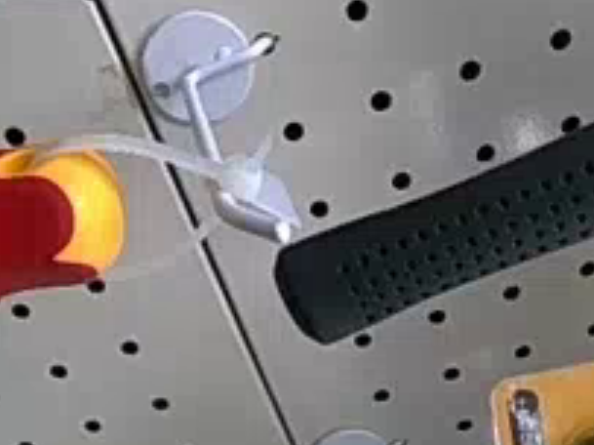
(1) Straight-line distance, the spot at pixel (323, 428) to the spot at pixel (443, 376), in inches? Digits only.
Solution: 2.1
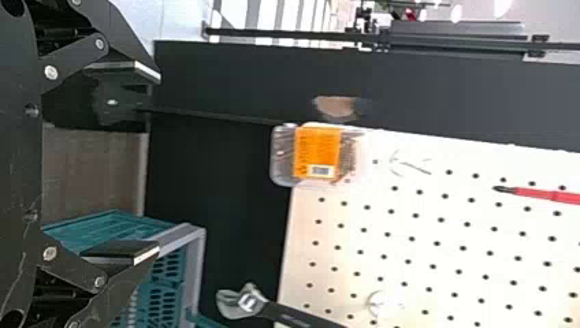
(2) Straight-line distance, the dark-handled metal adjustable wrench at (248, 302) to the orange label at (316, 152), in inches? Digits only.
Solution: 7.0
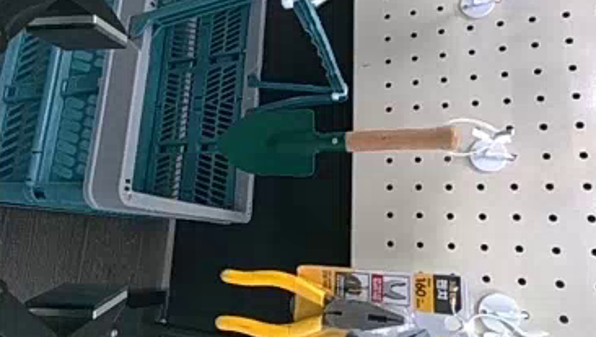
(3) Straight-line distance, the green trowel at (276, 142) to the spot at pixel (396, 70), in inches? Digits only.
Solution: 6.7
